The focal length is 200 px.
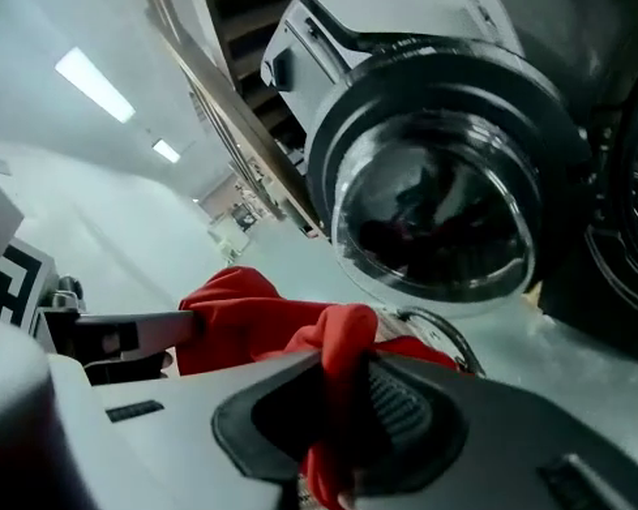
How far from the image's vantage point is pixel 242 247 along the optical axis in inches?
148.32

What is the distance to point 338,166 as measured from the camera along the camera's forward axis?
0.285 m

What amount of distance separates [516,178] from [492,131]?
0.055m

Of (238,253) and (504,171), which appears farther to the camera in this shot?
(238,253)

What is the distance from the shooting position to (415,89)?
0.155m

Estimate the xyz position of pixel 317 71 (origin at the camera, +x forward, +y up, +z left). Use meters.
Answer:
(0.433, 0.513, 0.020)

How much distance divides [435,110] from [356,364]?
0.245 m

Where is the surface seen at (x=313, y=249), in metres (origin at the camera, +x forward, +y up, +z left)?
(1.672, 0.044, 0.045)

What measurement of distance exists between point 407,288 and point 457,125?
0.256 metres

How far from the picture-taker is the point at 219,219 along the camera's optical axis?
3.624 meters

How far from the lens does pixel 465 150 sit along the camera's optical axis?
149mm

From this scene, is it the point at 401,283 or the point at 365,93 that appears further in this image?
the point at 401,283

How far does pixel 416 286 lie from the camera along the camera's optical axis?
31.0cm

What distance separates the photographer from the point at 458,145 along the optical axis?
152 millimetres

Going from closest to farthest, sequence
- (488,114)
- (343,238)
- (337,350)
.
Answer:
(337,350) → (488,114) → (343,238)

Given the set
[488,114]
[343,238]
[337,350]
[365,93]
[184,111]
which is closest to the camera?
[337,350]

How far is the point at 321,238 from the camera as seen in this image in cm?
165.6

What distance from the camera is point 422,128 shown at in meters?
0.171

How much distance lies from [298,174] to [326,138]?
44.41 inches

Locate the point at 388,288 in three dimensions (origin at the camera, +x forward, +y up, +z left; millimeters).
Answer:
(328, -60, -120)

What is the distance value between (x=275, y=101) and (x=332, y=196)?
5.020ft

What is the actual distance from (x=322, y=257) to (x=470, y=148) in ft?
4.399

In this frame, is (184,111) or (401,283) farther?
(184,111)
